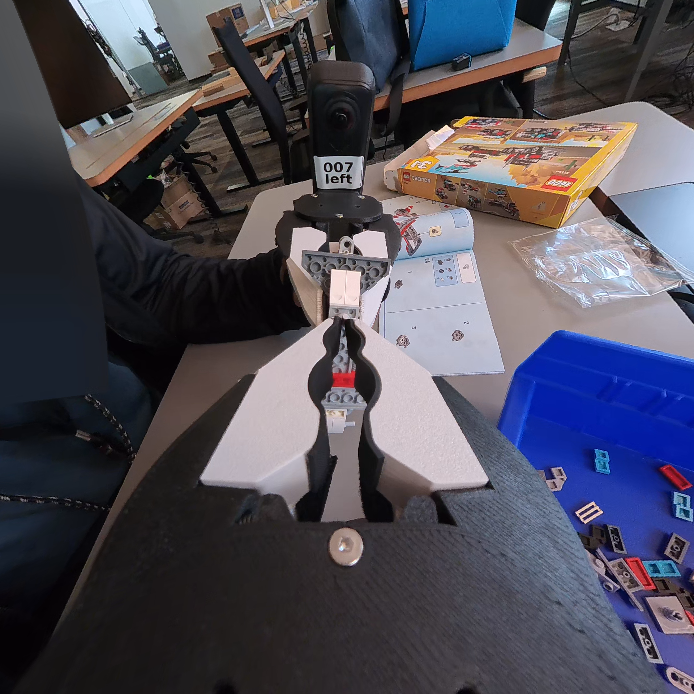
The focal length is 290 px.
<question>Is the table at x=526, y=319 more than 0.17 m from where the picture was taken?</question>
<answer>yep</answer>
